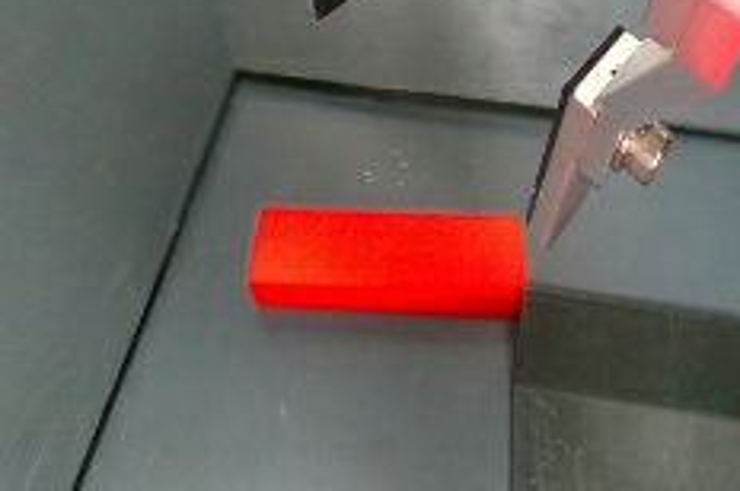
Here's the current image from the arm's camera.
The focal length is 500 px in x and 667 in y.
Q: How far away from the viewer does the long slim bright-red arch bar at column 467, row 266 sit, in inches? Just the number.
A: 10.7
